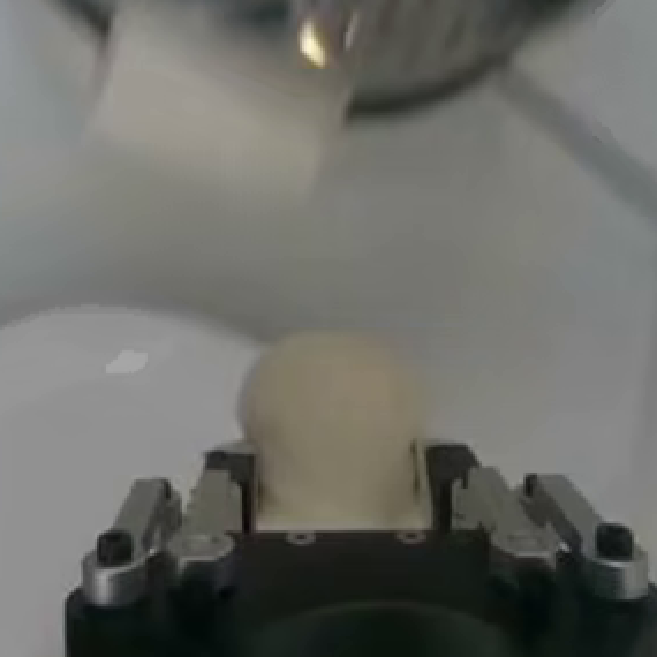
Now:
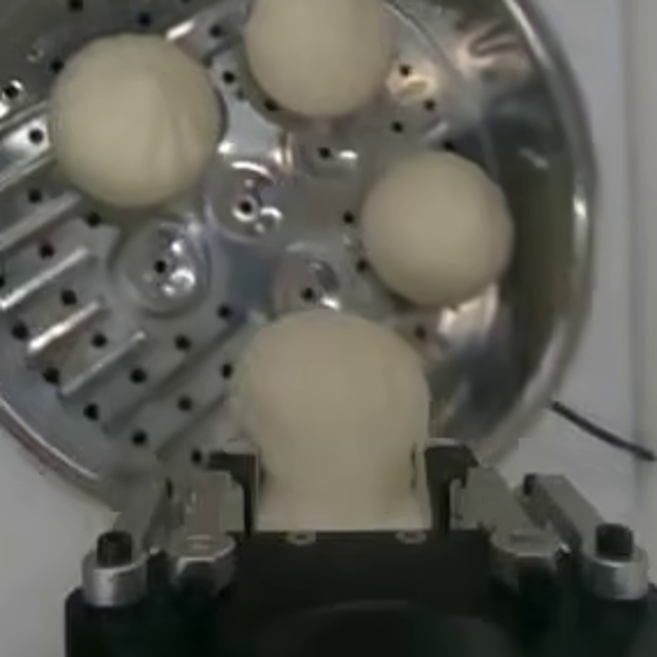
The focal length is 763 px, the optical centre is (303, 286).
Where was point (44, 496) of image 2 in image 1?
[52, 125]
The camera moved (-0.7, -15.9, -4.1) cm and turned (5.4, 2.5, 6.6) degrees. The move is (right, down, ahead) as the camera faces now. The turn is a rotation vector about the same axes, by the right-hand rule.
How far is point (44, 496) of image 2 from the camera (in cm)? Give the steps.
Match in image 1: (52, 125)
Lens distortion: small
Without the rotation = (52, 125) rotated by (-5.4, -2.5, -6.6) degrees = (5, 228)
Shift in y = 228 - 496 = -268 px
Pixels from centre = 228 - 286 = -58 px
Depth = (focal length * move down - pixels from centre * move ahead) / shift = (763 * (-15.9) - (-58) * (-4.1)) / (-268) = (-12131.7 - 237.8) / (-268) = -12369.5 / (-268) = 46.2 cm
